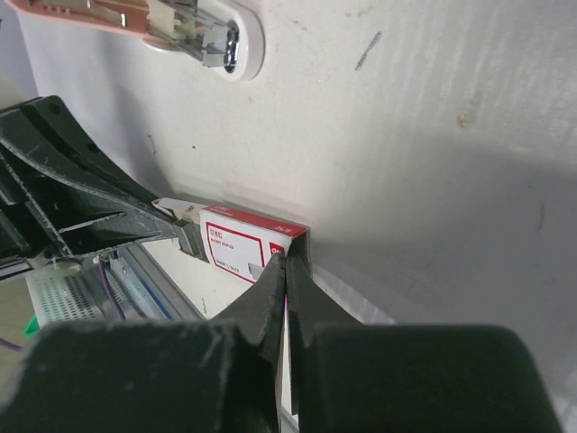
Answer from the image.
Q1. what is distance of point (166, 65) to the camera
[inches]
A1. 8.0 in

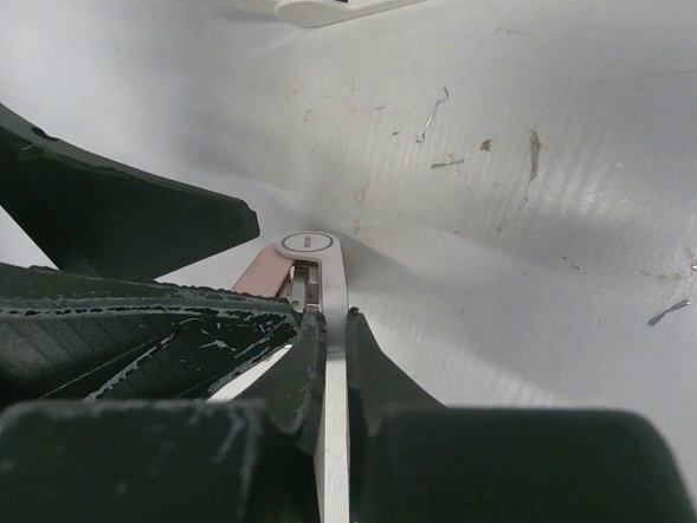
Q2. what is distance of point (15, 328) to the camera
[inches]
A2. 4.0 in

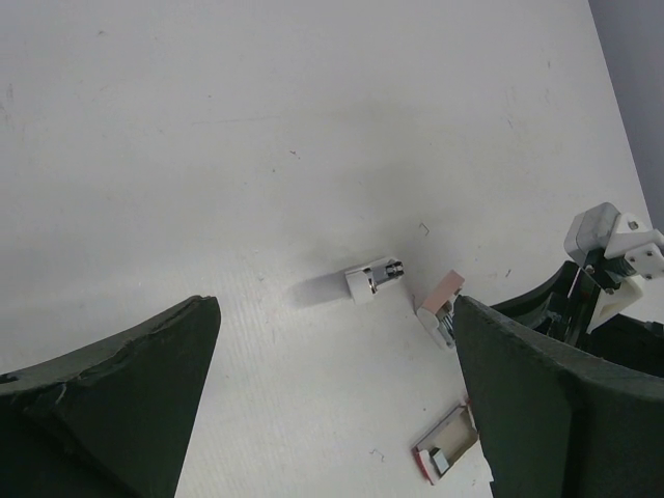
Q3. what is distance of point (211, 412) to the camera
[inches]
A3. 12.3 in

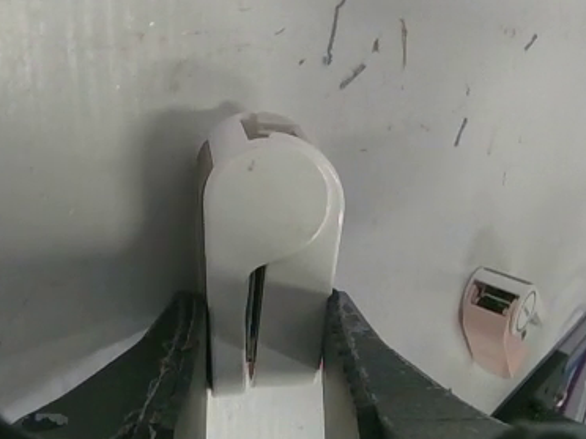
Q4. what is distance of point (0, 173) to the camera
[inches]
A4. 4.2 in

